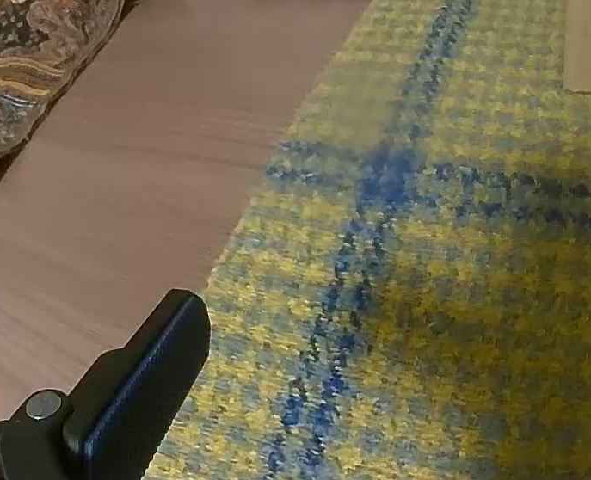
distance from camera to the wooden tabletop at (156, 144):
396 mm.
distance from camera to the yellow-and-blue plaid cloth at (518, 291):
230 mm.
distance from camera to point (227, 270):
293 mm.
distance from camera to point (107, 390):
84 mm.
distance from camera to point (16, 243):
376 mm.
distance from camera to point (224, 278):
290 mm.
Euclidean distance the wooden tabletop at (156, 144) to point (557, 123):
287 mm.
